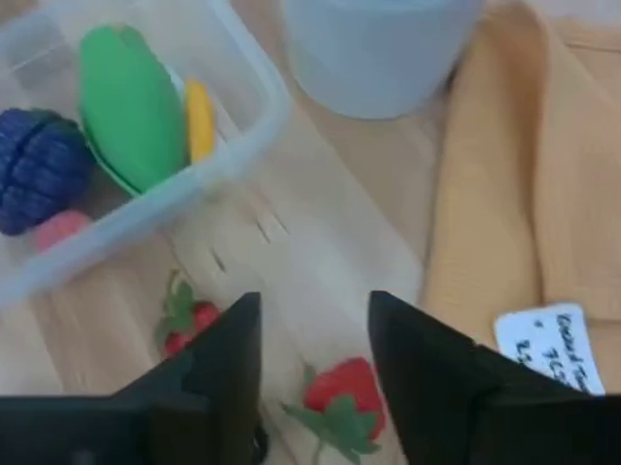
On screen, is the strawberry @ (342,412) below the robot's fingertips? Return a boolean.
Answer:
True
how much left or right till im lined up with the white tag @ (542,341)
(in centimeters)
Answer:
right by 10.2
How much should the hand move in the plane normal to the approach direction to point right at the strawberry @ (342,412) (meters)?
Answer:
right by 0.015 and down by 0.067
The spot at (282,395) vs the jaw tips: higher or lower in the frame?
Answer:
Lower
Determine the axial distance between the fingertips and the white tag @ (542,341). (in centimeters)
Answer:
5.4
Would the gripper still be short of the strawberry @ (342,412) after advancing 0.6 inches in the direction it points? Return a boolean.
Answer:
True
